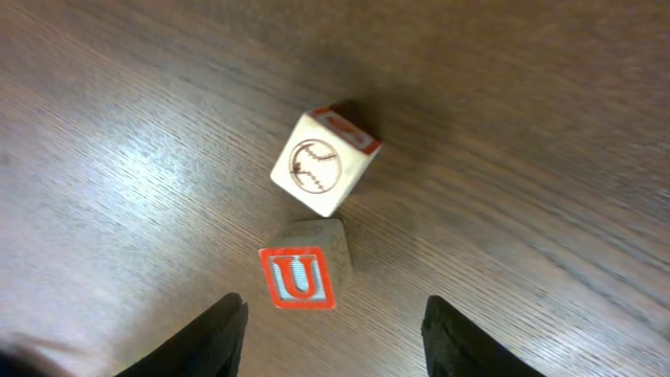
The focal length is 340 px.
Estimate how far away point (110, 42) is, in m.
0.176
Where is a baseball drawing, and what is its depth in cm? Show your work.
Pixel: (315, 162)
Endpoints: (315, 139), (315, 193)
Apparent size = 193 - 139 = 54 px
Actual size ≈ 2.0 cm
Distance = focal length · actual size / apparent size = 340 · 2.0 / 54 = 12.6 cm
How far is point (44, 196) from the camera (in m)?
0.226
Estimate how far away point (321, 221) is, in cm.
16.7
